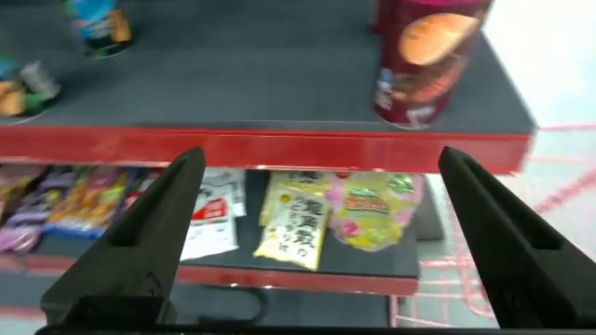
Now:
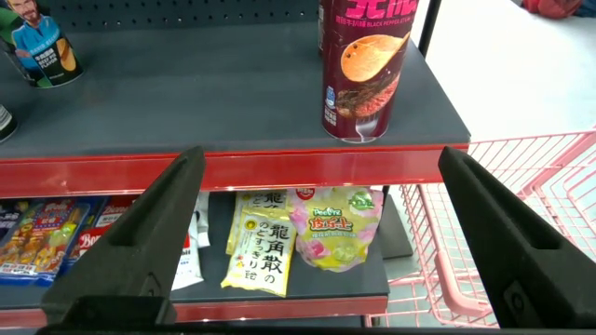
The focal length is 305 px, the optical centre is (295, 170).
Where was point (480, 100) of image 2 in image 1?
[537, 79]
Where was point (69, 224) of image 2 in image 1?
[118, 186]
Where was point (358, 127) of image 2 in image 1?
[411, 112]
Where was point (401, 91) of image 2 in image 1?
[460, 73]
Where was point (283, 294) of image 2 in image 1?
[314, 268]
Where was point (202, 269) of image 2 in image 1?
[238, 237]
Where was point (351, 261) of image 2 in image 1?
[383, 242]
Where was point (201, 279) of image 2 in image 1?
[236, 247]
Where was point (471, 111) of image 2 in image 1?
[526, 90]
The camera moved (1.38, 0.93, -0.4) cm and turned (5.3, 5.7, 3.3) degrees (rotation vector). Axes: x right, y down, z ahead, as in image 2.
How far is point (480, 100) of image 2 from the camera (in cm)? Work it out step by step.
In image 1: (537, 79)
Lens distortion: small
Corrected for the turn = (537, 79) rotated by (-5.3, -5.7, -3.3) degrees = (482, 102)
Disparity in x = 482 − 480 = 2 px, too small to triangulate
Estimated depth ≈ 192.8 cm
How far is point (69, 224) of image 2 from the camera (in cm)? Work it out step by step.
In image 1: (118, 186)
Lens distortion: small
Corrected for the turn = (118, 186) rotated by (-5.3, -5.7, -3.3) degrees = (75, 229)
Disparity in x = 75 − 69 = 6 px, too small to triangulate
Estimated depth ≈ 70.0 cm
